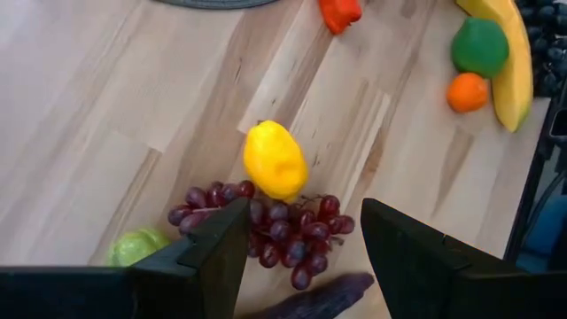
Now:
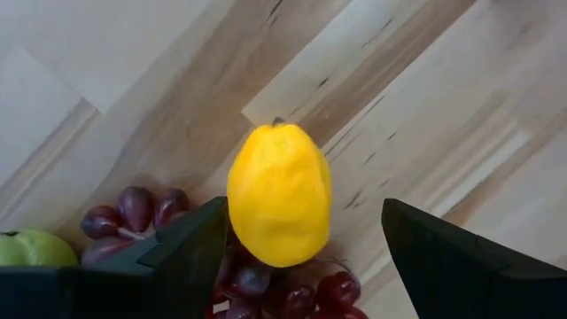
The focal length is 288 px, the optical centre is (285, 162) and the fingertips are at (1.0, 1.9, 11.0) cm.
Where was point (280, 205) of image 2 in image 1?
[278, 155]
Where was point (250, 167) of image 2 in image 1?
[255, 146]
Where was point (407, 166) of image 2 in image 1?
[336, 132]
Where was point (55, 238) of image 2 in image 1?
[157, 231]
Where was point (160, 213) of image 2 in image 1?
[214, 196]
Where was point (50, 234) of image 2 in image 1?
[153, 228]
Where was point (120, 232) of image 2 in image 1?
[194, 212]
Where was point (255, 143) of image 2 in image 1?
[254, 133]
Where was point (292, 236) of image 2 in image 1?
[290, 169]
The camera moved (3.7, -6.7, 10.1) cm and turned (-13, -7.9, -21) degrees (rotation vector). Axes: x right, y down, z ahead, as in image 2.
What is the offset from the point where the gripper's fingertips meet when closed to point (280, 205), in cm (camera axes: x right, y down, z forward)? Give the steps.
Match in image 1: (278, 155)
Lens distortion: small
Without the rotation = (278, 155) rotated by (13, 7.9, 21) degrees = (333, 94)
Parallax in y = 94 - 205 = -111 px
Pixels from centre = 94 - 162 = -68 px
Depth = (focal length · move down - pixels from centre · move ahead) / parallax = (288 · (-6.7) - (-68) · 10.1) / (-111) = (-1929.6 - (-686.8)) / (-111) = -1242.8 / (-111) = 11.2 cm
Right of the camera = (x - centre x) · depth / focal length = (280 - 285) · 11.2 / 288 = -0.2 cm
Down from the camera = (y - centre y) · depth / focal length = (205 - 162) · 11.2 / 288 = 1.7 cm
From the fingertips = (right, down, depth) - fingertips = (-0.2, 1.7, 11.2) - (1.0, 1.9, 11.0) = (-1.2, -0.2, 0.2) cm
Would the fingertips close on that exact spot? yes
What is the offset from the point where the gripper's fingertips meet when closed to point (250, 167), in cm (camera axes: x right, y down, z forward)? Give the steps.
Match in image 1: (255, 146)
Lens distortion: small
Without the rotation = (255, 146) rotated by (13, 7.9, 21) degrees = (314, 77)
Parallax in y = 77 - 167 = -90 px
Pixels from centre = 77 - 162 = -85 px
Depth = (focal length · move down - pixels from centre · move ahead) / parallax = (288 · (-6.7) - (-85) · 10.1) / (-90) = (-1929.6 - (-858.5)) / (-90) = -1071.1 / (-90) = 11.9 cm
Right of the camera = (x - centre x) · depth / focal length = (250 - 285) · 11.9 / 288 = -1.4 cm
Down from the camera = (y - centre y) · depth / focal length = (167 - 162) · 11.9 / 288 = 0.2 cm
From the fingertips = (right, down, depth) - fingertips = (-1.4, 0.2, 11.9) - (1.0, 1.9, 11.0) = (-2.4, -1.7, 0.9) cm
Would the fingertips close on that exact spot? maybe
